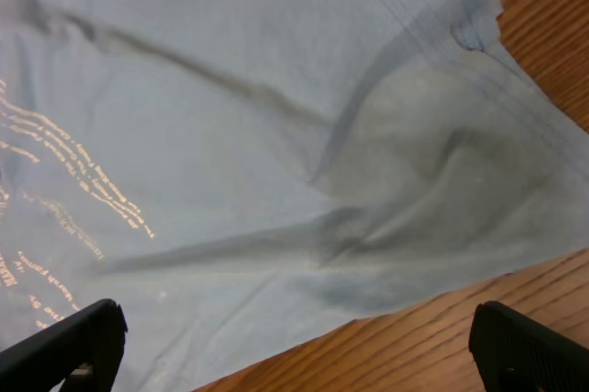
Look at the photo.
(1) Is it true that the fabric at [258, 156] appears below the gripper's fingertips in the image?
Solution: No.
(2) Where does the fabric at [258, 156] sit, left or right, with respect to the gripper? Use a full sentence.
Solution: To reach the fabric at [258, 156], the hand has to go left.
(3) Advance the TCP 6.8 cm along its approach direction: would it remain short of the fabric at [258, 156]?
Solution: yes
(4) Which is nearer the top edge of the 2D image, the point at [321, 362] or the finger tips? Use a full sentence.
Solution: The finger tips are nearer the top of the 2D image than the point at [321, 362].
